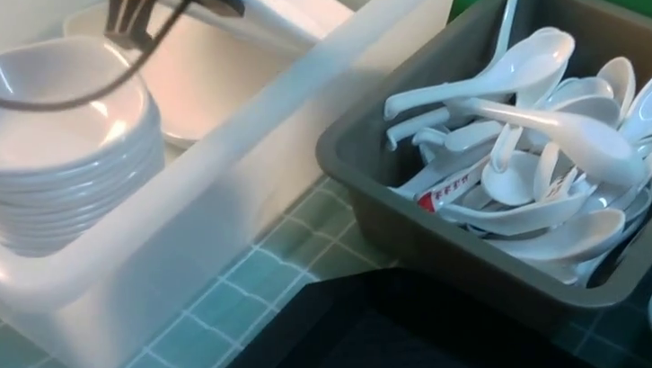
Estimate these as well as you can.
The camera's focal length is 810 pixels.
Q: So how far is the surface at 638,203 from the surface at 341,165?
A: 0.222 m.
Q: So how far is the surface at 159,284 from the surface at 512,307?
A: 0.235 m.
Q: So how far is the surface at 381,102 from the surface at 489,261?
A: 0.161 m.
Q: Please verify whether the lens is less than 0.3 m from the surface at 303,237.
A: Nope.
